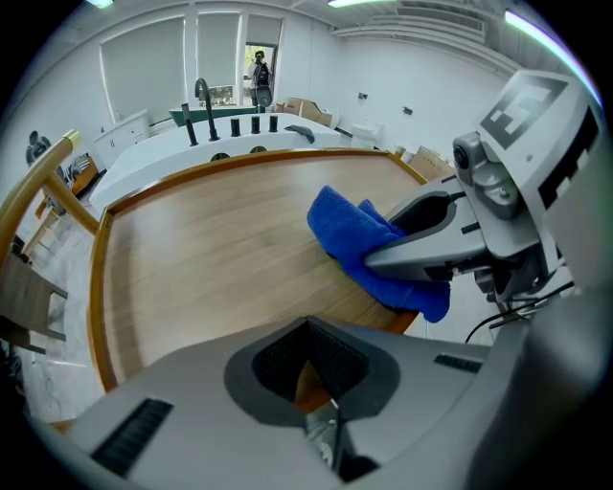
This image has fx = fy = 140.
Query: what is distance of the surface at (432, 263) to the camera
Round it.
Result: 3 inches.
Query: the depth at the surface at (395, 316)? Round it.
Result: 5 inches.
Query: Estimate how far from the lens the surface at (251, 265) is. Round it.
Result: 5 inches.
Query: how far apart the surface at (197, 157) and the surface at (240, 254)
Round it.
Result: 27 inches.
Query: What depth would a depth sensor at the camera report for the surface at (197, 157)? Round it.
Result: 19 inches.
